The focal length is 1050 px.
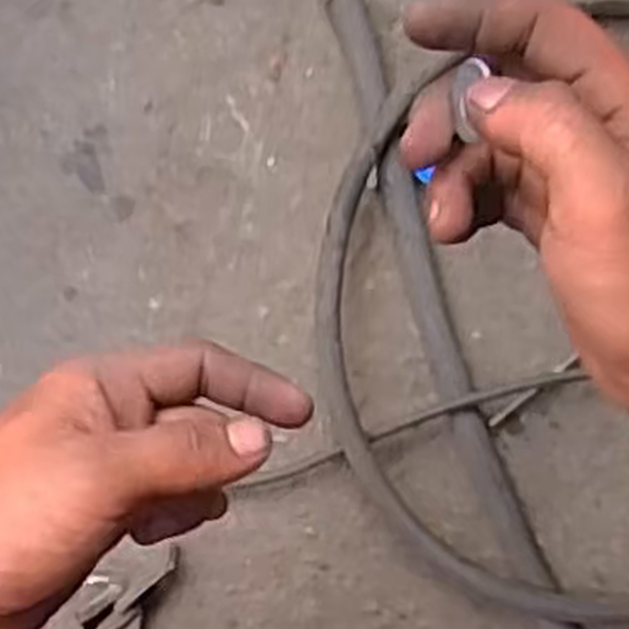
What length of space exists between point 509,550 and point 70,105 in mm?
319

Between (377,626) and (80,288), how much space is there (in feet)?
0.77

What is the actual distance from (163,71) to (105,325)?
0.13 meters

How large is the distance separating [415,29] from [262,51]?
0.23 metres

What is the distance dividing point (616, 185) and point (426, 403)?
27.4cm

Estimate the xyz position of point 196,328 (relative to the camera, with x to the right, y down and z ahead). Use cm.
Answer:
(-6.1, 0.8, 55.0)

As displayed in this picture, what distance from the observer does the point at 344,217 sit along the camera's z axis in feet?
1.65

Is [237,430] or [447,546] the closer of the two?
[237,430]

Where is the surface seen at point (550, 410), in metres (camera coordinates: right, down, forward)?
(0.119, 0.048, 0.524)

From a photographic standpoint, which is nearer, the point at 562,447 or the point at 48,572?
the point at 48,572

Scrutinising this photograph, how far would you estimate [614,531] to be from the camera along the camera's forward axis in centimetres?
52.5

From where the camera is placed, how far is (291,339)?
0.54 meters

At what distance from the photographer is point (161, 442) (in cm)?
30.5

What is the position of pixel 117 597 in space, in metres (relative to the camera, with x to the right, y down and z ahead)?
(-0.100, 0.144, 0.534)

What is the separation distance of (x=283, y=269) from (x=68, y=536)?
10.28 inches

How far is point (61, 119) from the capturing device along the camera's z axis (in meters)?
0.55

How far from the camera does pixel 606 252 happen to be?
0.27 meters

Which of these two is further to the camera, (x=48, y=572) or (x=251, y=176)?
(x=251, y=176)

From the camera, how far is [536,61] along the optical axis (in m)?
0.30

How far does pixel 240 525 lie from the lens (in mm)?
547

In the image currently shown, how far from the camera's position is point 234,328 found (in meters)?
0.55
